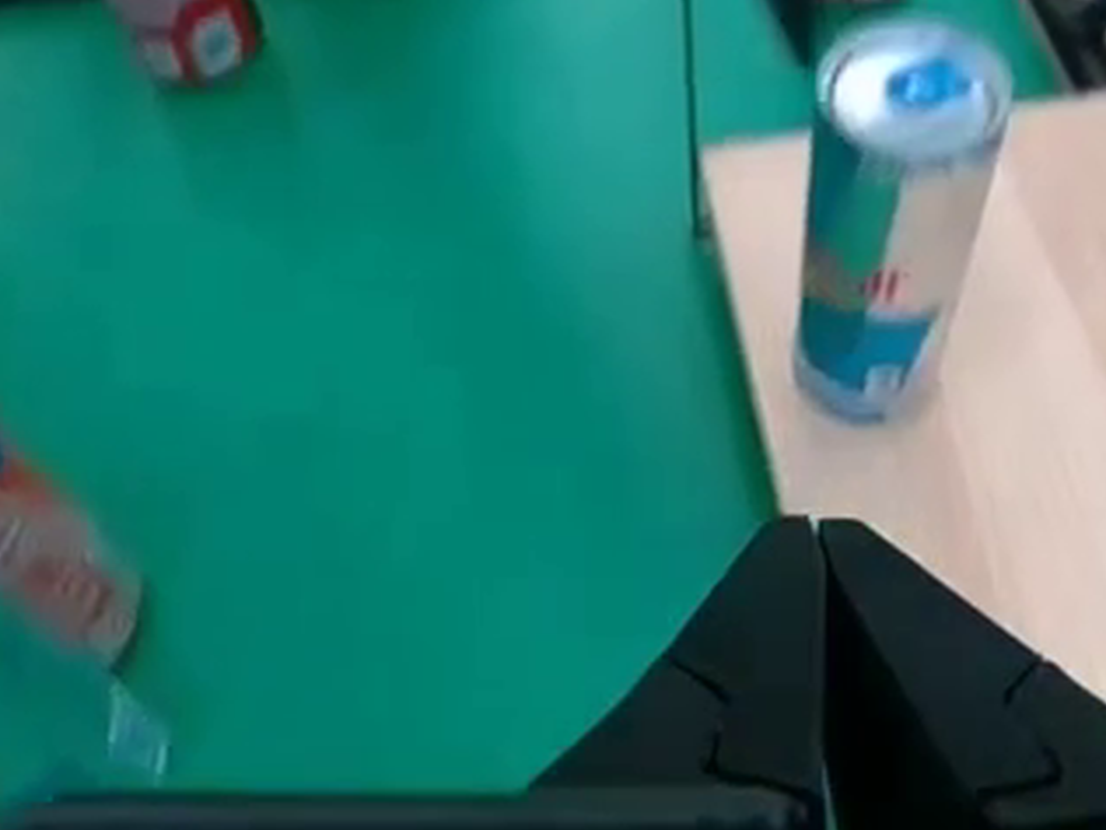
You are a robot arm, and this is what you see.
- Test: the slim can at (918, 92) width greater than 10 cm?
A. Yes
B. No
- B
